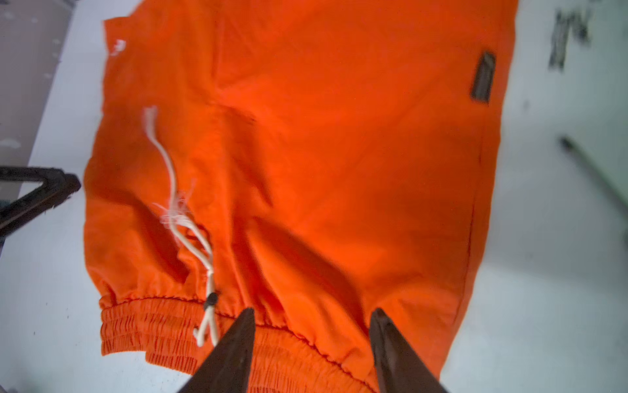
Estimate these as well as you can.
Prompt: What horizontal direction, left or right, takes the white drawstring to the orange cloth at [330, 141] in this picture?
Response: Right

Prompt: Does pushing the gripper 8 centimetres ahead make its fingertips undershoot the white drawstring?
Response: Yes

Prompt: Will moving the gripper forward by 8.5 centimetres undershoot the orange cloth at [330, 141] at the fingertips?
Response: Yes

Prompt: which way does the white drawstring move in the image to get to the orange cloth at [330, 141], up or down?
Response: Up

